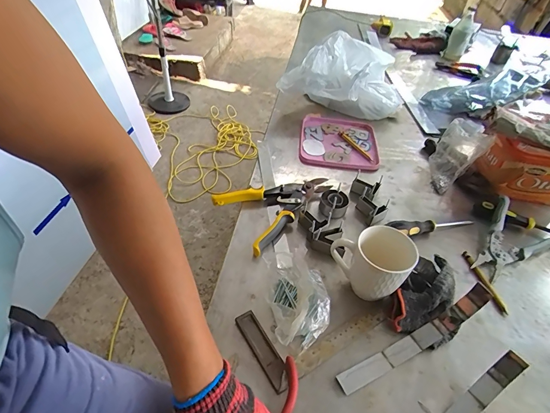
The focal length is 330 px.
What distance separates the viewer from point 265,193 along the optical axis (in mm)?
665

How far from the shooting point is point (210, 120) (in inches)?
89.69

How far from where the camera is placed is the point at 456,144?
772 millimetres

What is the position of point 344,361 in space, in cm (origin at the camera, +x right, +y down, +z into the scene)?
(9.6, 21.3, 45.8)

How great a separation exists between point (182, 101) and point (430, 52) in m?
1.727

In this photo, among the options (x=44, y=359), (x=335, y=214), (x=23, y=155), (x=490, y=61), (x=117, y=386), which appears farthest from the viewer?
(x=490, y=61)

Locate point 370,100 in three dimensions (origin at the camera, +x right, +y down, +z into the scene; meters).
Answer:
(0.259, -0.290, 0.907)

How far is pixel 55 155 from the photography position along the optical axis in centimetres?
27.3

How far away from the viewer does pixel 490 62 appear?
136.7cm

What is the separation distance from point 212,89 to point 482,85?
6.479 feet

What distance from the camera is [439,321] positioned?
48.9 cm

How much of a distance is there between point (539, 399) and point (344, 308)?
0.901 ft

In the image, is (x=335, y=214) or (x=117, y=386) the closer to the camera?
(x=117, y=386)

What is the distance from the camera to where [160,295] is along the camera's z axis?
31.3 cm

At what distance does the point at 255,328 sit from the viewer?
47.7cm

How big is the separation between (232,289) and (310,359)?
15.7 cm

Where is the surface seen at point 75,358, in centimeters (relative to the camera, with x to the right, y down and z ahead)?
(-25.7, 19.5, 42.8)

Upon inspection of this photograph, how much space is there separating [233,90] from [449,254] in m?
2.265

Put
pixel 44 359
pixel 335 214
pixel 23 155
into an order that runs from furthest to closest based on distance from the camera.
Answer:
1. pixel 335 214
2. pixel 44 359
3. pixel 23 155

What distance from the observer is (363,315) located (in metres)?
0.510

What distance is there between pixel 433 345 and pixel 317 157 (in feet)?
1.511

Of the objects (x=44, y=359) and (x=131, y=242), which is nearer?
(x=131, y=242)

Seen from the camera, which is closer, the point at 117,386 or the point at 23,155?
the point at 23,155
